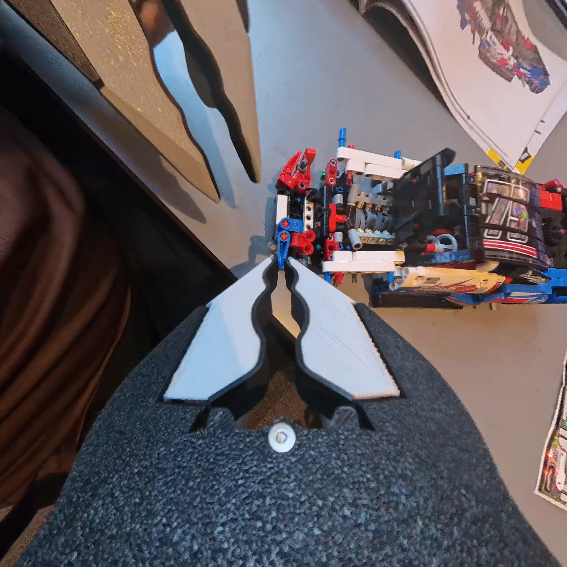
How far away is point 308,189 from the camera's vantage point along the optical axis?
20.4 centimetres

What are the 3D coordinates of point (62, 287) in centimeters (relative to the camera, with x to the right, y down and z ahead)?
(-13.9, 0.2, 15.2)

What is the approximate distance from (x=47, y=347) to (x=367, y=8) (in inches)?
16.52

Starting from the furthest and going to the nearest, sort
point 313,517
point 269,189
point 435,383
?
point 269,189 > point 435,383 > point 313,517

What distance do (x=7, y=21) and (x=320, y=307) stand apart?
312 mm

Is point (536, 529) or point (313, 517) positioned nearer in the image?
point (313, 517)

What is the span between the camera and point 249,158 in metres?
0.14

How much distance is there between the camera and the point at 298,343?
0.08m

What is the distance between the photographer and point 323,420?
88mm

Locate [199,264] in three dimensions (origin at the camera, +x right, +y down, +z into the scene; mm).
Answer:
(-96, -23, 275)

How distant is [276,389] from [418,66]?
0.71m

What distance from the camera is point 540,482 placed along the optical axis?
245 millimetres

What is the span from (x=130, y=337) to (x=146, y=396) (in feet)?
0.70

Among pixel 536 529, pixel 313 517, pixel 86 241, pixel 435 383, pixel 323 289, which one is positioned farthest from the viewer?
pixel 536 529

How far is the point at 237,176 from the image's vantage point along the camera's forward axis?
20.8 cm

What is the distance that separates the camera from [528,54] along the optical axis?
0.31 meters

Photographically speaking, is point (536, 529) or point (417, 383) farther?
point (536, 529)

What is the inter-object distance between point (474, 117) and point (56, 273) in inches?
16.84

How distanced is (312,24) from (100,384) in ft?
1.33

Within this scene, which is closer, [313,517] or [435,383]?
[313,517]

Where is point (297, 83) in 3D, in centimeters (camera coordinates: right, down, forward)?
(1.4, -19.4, 23.2)

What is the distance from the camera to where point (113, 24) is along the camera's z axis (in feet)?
0.30

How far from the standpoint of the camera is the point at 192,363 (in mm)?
72
